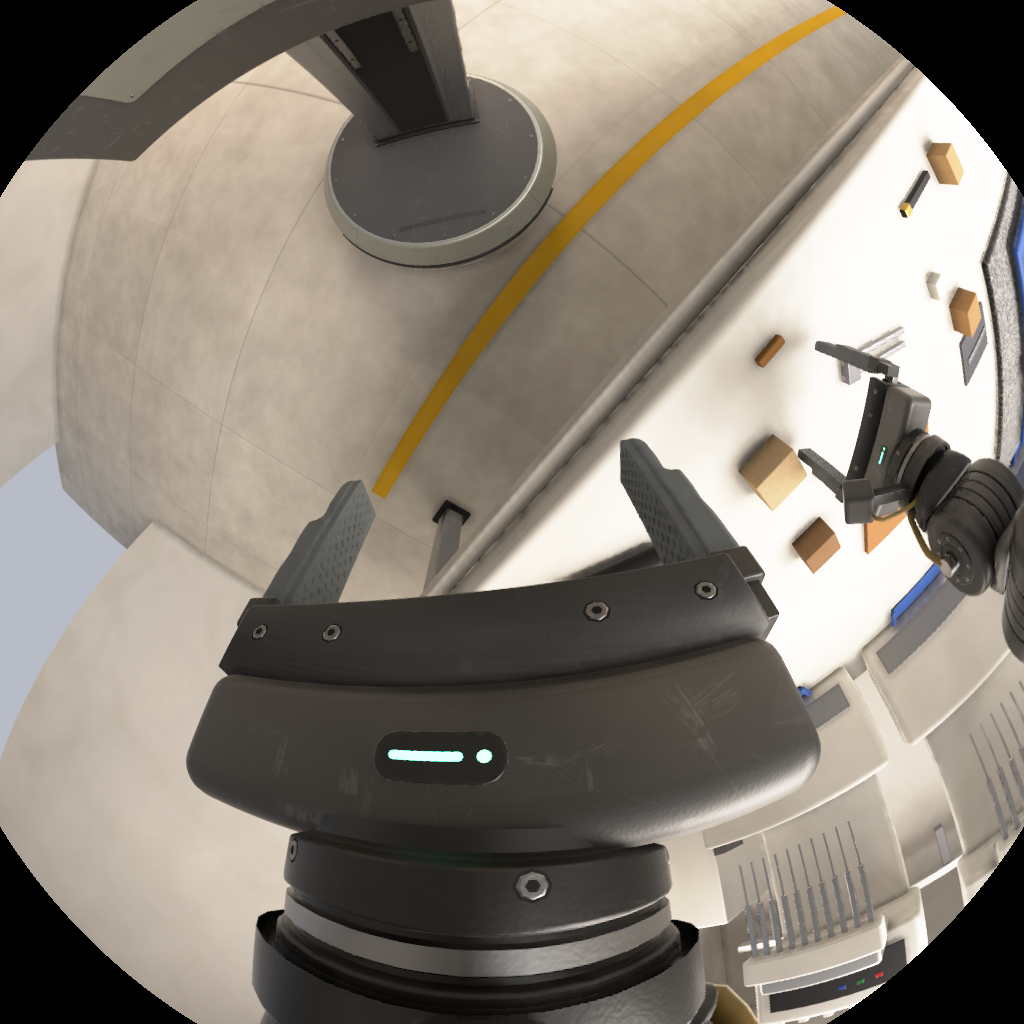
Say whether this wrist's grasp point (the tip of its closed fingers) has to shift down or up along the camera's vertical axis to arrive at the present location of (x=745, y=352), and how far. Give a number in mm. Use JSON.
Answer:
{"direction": "up", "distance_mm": 137}

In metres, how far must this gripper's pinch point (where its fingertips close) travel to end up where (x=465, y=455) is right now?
1.054

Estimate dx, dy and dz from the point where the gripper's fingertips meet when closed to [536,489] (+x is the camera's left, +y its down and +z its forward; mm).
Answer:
(-37, -11, 260)

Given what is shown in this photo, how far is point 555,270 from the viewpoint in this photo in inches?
33.64

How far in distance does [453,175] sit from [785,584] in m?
0.998

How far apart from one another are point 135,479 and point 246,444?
943 mm

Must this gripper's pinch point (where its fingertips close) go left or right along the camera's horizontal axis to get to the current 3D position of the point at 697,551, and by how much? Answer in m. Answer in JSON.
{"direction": "right", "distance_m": 0.057}

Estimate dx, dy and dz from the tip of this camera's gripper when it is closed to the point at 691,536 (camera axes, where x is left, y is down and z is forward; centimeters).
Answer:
(-5.7, 2.1, -6.3)

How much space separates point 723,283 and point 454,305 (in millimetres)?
818

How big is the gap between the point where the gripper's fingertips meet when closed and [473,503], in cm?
114.5

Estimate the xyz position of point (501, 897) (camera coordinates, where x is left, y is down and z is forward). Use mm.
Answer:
(1, 37, 21)

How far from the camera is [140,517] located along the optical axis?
1.275 m

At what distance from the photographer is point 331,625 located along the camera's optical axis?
6.4cm

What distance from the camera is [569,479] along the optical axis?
0.372m

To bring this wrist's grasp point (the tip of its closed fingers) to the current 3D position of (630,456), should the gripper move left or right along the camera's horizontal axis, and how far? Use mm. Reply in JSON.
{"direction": "right", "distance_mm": 54}

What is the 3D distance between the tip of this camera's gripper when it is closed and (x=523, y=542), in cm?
25.1

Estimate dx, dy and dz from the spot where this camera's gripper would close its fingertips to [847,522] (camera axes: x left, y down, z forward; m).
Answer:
(-0.243, 0.021, 0.024)

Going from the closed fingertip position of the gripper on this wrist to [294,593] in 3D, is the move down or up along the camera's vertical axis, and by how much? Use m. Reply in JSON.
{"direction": "down", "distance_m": 0.038}

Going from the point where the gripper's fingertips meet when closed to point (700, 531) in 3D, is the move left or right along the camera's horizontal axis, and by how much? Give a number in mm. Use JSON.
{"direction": "right", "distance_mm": 60}

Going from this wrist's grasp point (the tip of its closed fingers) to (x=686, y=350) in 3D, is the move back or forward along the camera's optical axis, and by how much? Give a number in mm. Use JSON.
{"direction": "forward", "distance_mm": 141}
